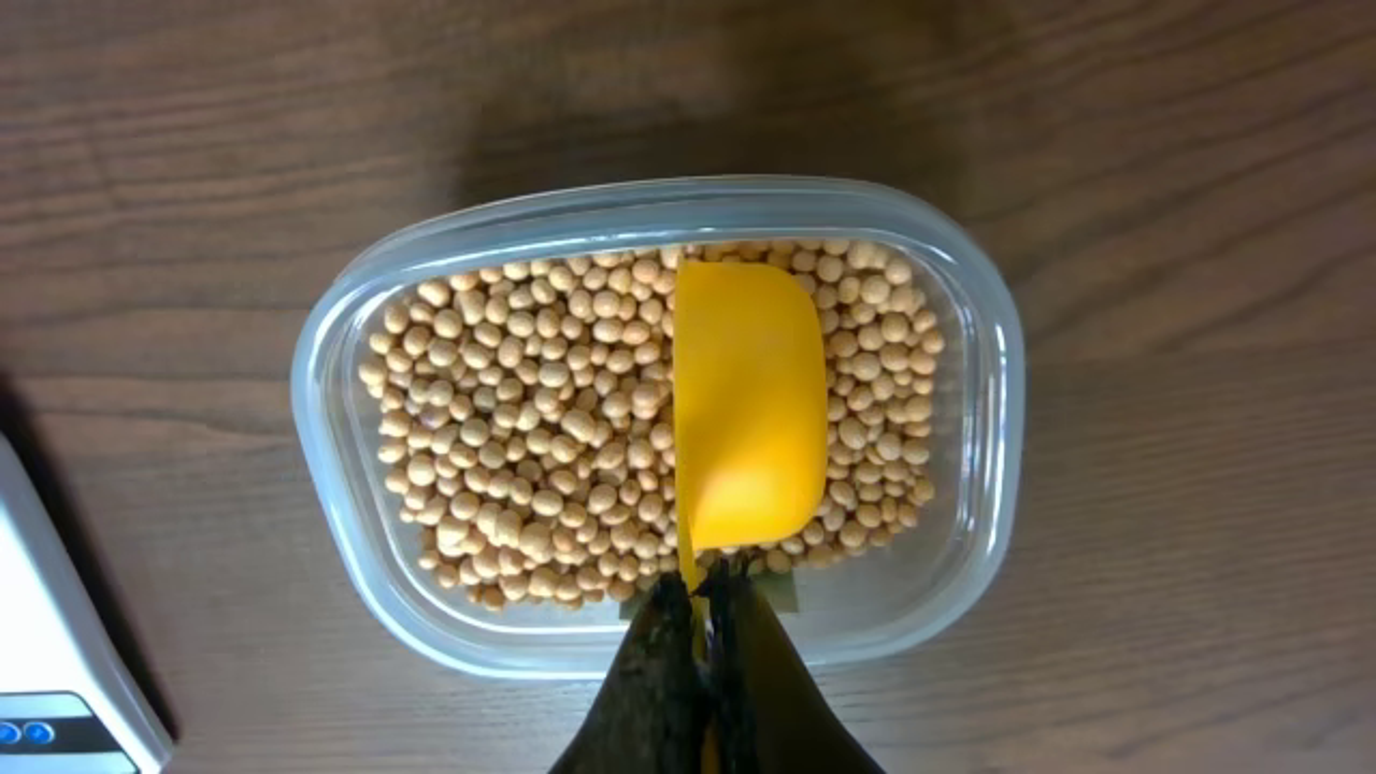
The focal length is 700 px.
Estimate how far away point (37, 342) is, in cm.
23.1
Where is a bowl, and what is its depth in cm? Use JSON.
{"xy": [882, 600], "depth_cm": 17.8}
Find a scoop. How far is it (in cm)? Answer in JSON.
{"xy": [747, 330], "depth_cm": 13.9}
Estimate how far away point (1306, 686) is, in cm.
27.3
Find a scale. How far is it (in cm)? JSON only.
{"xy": [78, 721], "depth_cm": 27.4}
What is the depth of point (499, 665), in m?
0.184
